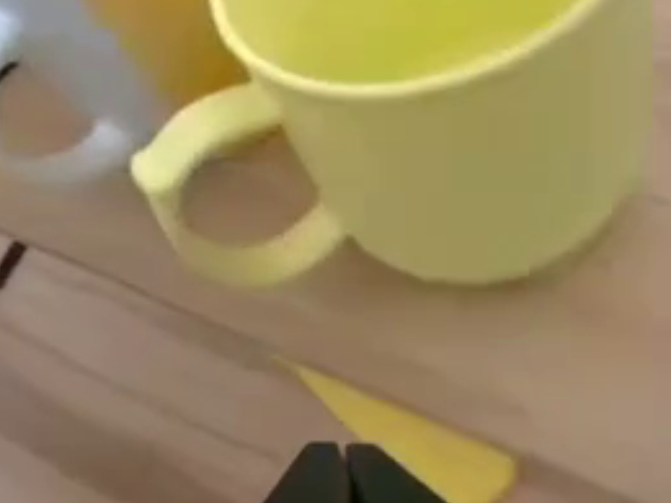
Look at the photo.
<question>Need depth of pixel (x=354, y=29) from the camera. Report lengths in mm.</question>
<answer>about 203 mm</answer>
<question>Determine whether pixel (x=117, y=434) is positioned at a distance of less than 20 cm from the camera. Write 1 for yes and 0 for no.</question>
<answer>0</answer>
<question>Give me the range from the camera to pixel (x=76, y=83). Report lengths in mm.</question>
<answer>about 217 mm</answer>
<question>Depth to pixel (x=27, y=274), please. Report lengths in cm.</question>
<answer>about 47.6 cm</answer>
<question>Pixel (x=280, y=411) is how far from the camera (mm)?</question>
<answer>about 388 mm</answer>
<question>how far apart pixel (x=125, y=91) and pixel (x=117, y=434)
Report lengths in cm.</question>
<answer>about 23.7 cm</answer>
